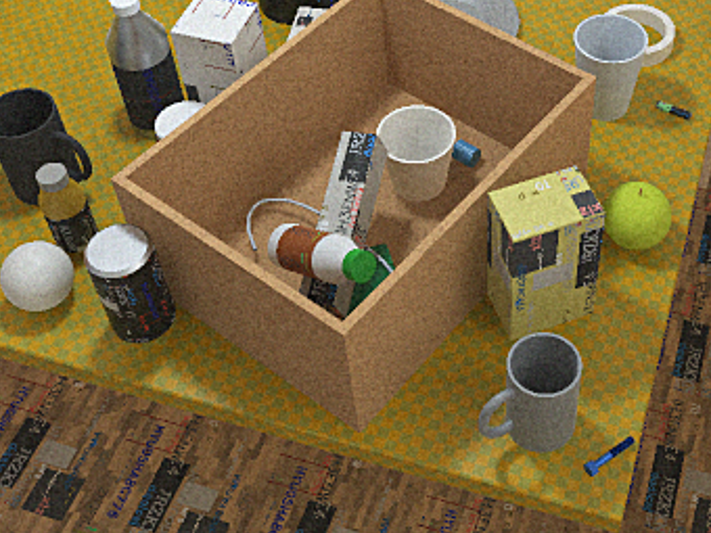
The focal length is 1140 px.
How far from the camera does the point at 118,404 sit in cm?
211.3

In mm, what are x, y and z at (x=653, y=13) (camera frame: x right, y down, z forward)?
(386, -328, 1427)

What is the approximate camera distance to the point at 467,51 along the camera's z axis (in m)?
1.26

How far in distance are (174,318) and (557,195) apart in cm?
42.7

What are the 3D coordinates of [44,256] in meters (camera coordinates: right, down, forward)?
(-0.316, -0.013, 1.210)

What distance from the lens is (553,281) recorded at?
3.662ft

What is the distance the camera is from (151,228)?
1145 millimetres

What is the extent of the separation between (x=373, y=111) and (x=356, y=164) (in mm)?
229

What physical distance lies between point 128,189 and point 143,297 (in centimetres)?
11.2

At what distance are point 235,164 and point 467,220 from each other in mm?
303

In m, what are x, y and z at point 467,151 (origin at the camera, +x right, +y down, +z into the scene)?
(0.129, -0.132, 1.305)

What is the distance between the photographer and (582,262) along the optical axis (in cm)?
110.8

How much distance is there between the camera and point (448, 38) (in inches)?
50.09

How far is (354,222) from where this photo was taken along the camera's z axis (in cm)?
115.4

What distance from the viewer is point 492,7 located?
147.9 cm

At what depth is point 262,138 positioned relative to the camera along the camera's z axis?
1272mm

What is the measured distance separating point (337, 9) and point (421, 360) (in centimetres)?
40.2
